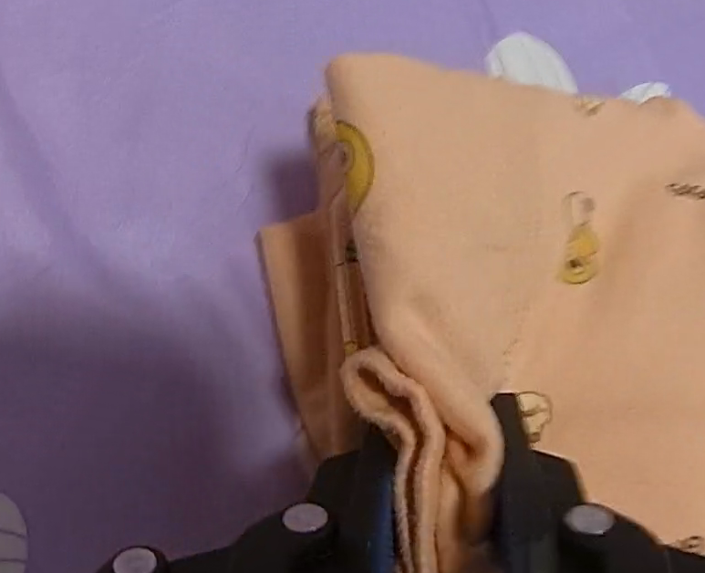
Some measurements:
(1) How far away from the viewer does pixel (x=447, y=369) sit in mm? Return JSON.
Solution: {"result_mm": 99}
(2) Pixel (x=601, y=568) or pixel (x=35, y=99): which one is farther away from the camera? Return JSON.
Solution: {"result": "pixel (x=35, y=99)"}
(3) What distance separates pixel (x=232, y=58) from the camera in mm? Return JSON.
Solution: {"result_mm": 157}
